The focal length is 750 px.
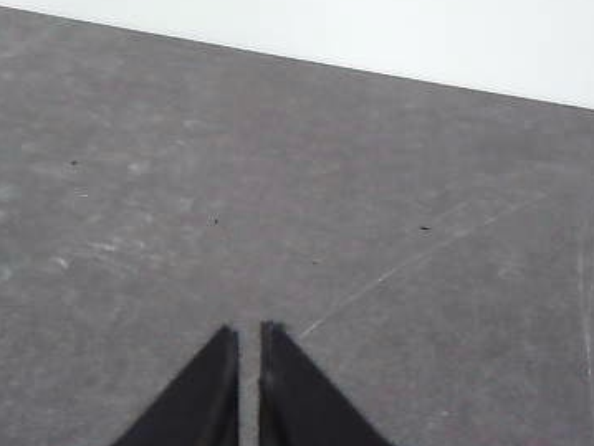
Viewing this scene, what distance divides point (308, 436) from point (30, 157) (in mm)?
417

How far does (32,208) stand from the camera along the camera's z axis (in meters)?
0.414

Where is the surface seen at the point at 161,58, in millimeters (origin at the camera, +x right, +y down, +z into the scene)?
(-122, -148, 660)

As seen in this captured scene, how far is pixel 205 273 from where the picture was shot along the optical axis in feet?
1.287

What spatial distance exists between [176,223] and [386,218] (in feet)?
0.442

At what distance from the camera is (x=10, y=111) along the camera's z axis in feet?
1.694

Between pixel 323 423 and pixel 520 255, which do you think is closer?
pixel 323 423

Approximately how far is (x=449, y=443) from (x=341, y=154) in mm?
268

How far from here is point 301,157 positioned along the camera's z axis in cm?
53.3

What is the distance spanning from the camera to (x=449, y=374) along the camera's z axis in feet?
1.176

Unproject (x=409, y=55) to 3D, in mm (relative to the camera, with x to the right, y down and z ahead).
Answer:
(107, -160, 713)

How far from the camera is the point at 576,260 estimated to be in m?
0.472

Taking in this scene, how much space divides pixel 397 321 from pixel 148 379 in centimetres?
13.3

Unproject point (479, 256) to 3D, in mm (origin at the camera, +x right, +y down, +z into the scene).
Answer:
(107, 20, 454)

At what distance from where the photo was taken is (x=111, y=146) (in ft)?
1.631

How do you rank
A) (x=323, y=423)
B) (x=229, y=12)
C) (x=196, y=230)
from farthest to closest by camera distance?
(x=229, y=12), (x=196, y=230), (x=323, y=423)

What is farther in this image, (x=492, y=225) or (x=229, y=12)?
(x=229, y=12)

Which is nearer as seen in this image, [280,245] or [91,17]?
[280,245]

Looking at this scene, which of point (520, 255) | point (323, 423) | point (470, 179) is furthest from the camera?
point (470, 179)

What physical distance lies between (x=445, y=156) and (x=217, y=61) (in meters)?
0.233

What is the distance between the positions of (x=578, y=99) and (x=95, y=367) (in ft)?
1.851

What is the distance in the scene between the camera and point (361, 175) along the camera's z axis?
52.2 centimetres

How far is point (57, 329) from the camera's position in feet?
1.099
